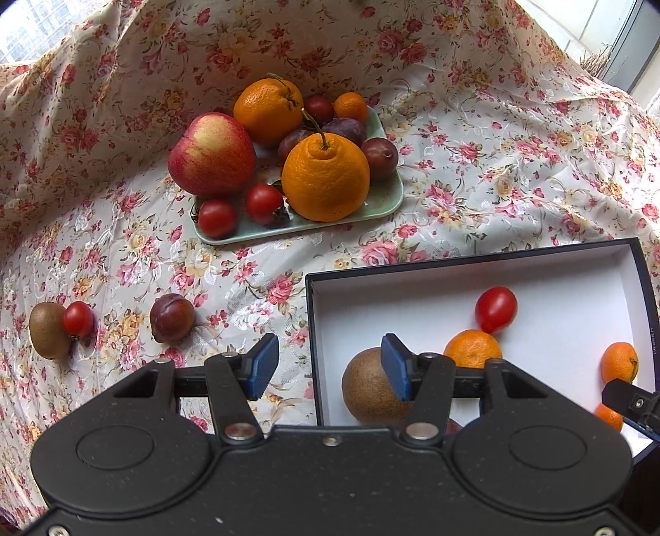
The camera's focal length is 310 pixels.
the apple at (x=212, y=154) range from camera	0.21 metres.
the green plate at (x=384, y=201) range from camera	0.25 metres.
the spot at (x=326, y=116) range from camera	0.27 metres.
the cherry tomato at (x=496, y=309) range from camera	0.19 metres.
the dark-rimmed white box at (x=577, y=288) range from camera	0.22 metres.
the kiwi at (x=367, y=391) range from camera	0.17 metres.
